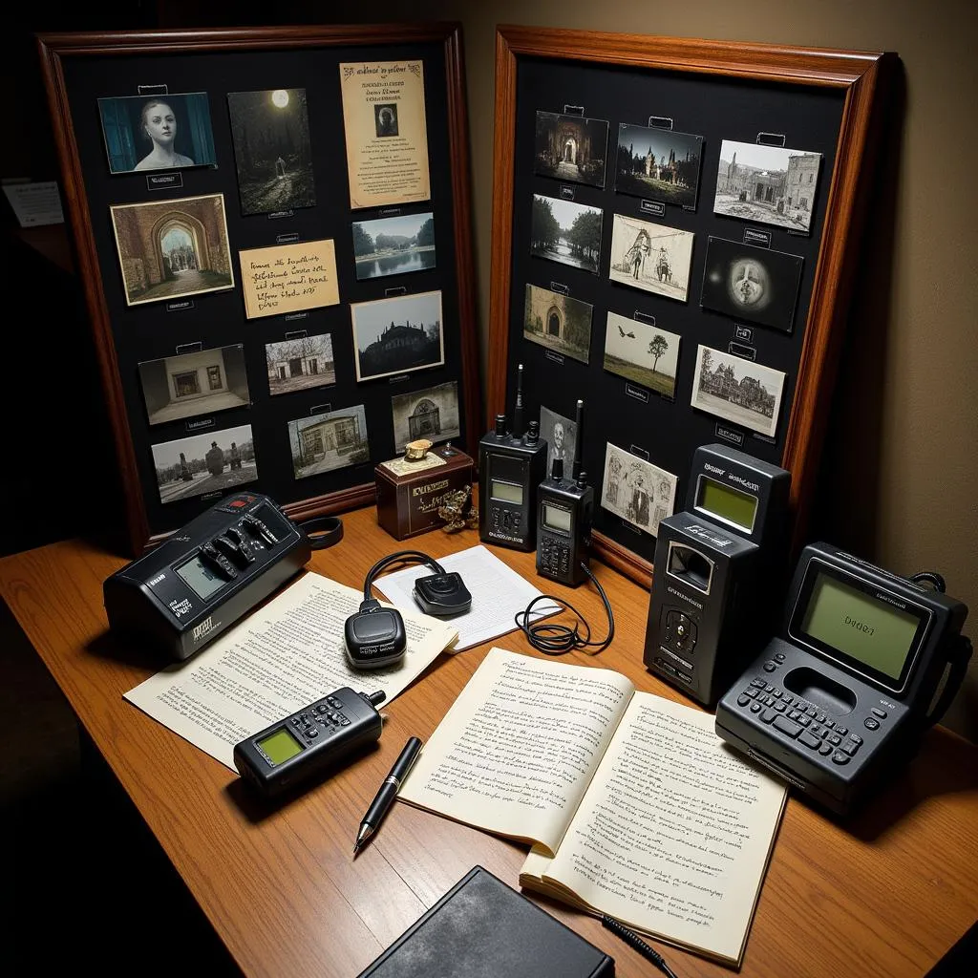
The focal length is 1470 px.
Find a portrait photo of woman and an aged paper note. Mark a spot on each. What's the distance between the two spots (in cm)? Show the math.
Portrait photo of woman: at (158, 132), depth: about 136.1 cm
Aged paper note: at (384, 133), depth: about 148.6 cm
Gap in the image plane: about 20.3 cm
Depth gap = 148.6 - 136.1 = 12.5 cm
Distance = sqrt(gap in the image plane^2 + depth gap^2) = sqrt(20.3^2 + 12.5^2) = 23.8 cm
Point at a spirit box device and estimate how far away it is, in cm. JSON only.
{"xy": [718, 573], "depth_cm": 124.5}
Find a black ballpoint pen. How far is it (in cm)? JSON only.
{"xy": [388, 792], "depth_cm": 120.9}
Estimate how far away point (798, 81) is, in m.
1.198
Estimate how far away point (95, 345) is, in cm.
138.8
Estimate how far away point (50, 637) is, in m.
1.391
